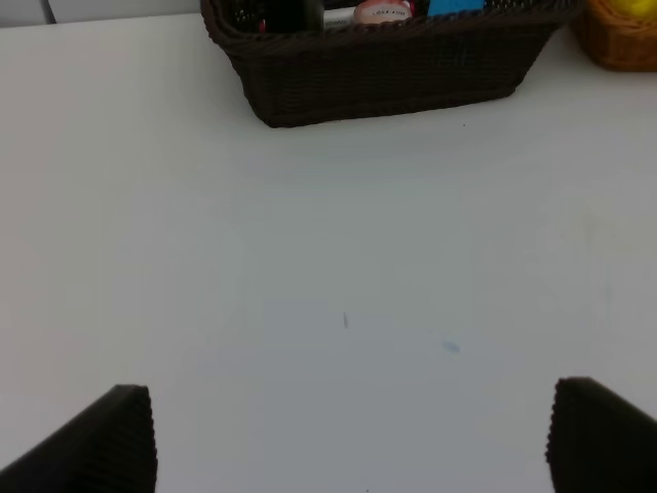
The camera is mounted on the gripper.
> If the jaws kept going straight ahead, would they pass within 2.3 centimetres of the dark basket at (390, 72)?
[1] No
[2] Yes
1
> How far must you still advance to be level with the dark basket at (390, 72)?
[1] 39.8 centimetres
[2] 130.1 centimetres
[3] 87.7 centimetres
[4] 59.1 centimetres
1
